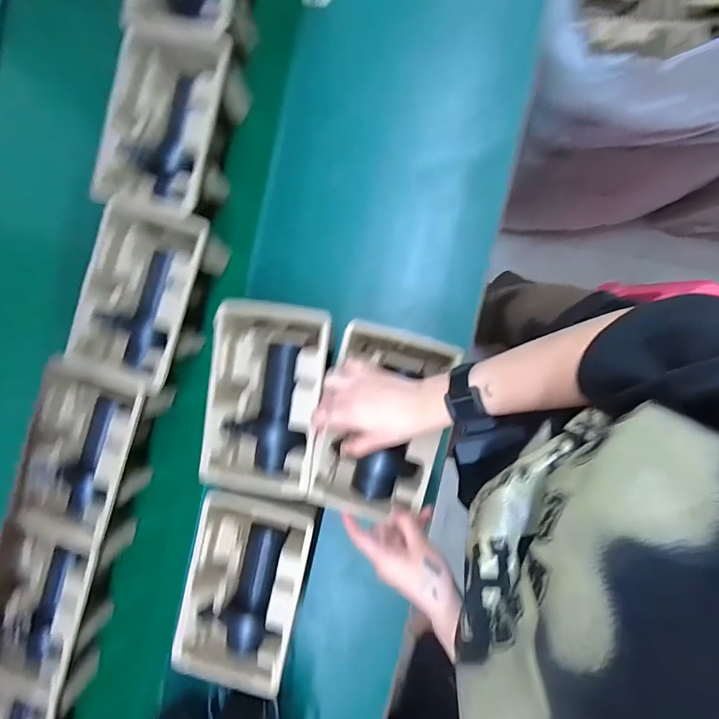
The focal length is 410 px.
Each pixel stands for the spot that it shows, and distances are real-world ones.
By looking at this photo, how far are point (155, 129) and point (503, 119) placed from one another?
18.96 inches

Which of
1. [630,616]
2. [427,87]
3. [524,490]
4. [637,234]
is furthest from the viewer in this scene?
[637,234]

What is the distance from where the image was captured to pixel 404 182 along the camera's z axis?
0.645 m

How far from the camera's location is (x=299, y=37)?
2.018 feet

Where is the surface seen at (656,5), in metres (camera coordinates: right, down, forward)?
(0.563, -0.672, 0.780)

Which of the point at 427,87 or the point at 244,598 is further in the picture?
the point at 427,87

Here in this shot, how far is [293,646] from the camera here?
2.026ft

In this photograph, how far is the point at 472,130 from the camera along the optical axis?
23.65 inches

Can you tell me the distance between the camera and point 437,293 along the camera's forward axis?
0.624 m

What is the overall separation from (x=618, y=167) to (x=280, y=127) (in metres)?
0.845

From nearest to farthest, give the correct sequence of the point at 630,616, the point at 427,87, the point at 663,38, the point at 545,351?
1. the point at 630,616
2. the point at 545,351
3. the point at 427,87
4. the point at 663,38

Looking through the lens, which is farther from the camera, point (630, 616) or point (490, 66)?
point (490, 66)

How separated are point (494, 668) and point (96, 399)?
0.578 metres

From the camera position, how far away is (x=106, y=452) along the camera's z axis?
1.773ft

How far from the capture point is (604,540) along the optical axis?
0.606ft

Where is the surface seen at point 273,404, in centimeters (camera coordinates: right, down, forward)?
(-11.4, 6.0, 54.6)

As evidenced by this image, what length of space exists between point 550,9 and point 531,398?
24.00 inches

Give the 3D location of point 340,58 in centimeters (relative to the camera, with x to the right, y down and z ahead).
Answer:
(-2.9, -46.0, 62.7)

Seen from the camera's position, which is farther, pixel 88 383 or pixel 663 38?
pixel 663 38

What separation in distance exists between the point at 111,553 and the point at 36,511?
0.378ft

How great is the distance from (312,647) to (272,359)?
0.451 metres

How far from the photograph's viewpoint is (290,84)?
2.019ft

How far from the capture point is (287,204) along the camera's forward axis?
2.085 ft
